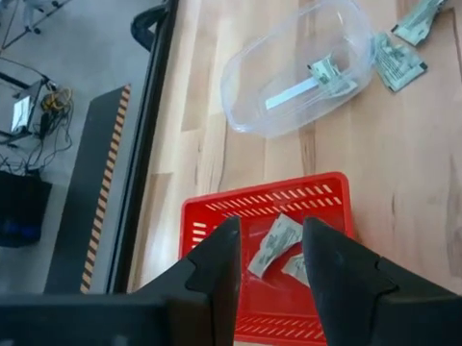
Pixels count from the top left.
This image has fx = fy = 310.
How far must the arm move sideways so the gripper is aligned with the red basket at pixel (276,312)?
right: 0.017 m
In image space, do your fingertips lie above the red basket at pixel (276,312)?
yes
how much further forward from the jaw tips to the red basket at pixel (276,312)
0.112 m
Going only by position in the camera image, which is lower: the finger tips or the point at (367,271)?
the point at (367,271)
